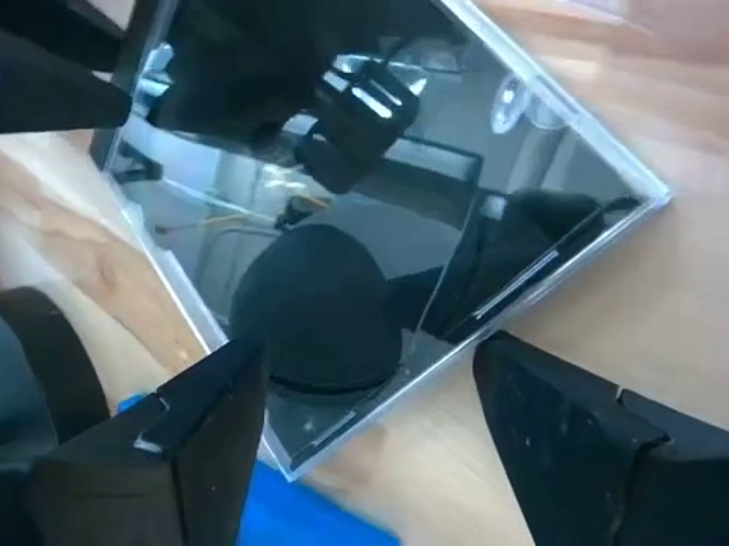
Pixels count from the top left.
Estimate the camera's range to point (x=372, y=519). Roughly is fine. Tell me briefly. 157 mm from the camera.
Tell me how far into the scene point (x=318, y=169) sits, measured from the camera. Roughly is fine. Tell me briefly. 132 mm from the camera.
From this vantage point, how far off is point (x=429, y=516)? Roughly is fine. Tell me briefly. The camera is 144 mm from point (x=429, y=516).
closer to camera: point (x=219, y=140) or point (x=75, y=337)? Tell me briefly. I'd say point (x=219, y=140).
